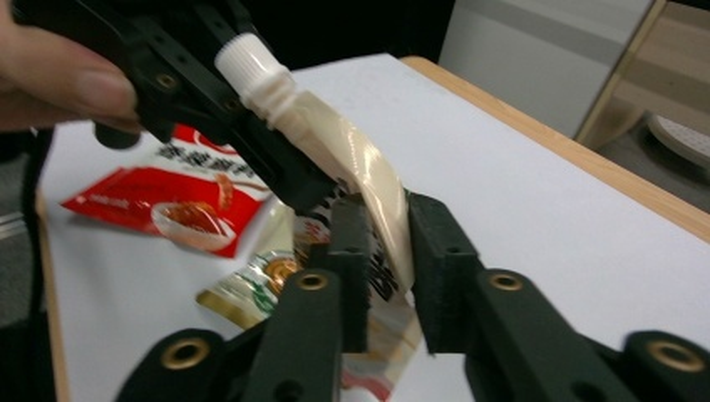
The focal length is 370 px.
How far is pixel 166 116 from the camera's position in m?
0.130

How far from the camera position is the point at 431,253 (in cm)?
7.9

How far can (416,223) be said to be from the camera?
9.3 centimetres

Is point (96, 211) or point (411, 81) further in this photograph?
point (411, 81)

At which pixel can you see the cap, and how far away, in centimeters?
(243, 54), 12.2 centimeters

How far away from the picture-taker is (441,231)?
86 mm

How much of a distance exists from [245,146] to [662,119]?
195.7 cm

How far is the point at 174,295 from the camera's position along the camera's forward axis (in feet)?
0.857

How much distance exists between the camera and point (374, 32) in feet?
4.009

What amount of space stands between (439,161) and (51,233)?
14.40 inches

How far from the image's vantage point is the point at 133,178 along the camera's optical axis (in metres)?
0.327

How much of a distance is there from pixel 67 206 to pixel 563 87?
1.513m

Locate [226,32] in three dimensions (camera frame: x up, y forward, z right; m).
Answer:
(0.069, 0.150, -0.053)

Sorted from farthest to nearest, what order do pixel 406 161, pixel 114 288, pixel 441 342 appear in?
pixel 406 161
pixel 114 288
pixel 441 342

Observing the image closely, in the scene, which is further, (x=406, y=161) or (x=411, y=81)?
(x=411, y=81)

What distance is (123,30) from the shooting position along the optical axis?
122 mm

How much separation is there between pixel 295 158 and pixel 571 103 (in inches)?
59.72

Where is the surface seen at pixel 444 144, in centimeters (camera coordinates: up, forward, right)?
(6.6, 43.0, 10.7)
